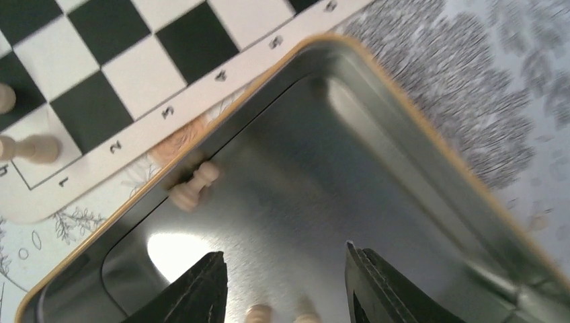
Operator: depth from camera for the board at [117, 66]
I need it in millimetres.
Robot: 167
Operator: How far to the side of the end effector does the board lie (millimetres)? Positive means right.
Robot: -103
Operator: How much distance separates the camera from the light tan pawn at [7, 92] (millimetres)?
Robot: 163
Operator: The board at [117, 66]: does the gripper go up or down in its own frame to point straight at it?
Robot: up
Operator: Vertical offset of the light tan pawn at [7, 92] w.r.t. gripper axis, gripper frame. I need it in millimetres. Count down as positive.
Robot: -39
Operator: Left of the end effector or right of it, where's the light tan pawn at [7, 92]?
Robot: left
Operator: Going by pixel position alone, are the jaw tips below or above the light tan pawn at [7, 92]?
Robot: below
